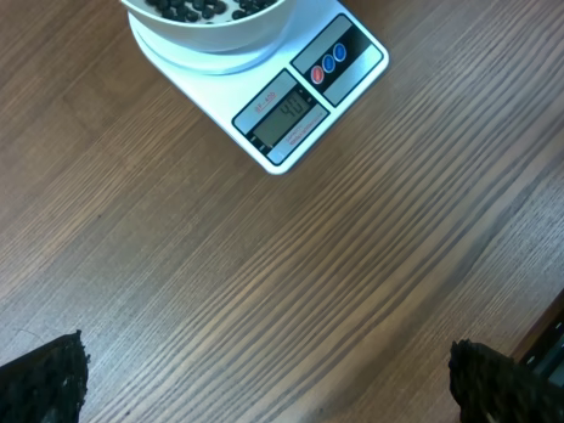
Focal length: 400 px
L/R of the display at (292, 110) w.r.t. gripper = Right.
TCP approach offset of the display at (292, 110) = 26.5 centimeters.
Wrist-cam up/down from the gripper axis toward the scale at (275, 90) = Up.
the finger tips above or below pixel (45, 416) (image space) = Above.
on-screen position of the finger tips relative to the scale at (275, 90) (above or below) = Below.
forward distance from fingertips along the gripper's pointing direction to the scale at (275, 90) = 27.1 centimeters.
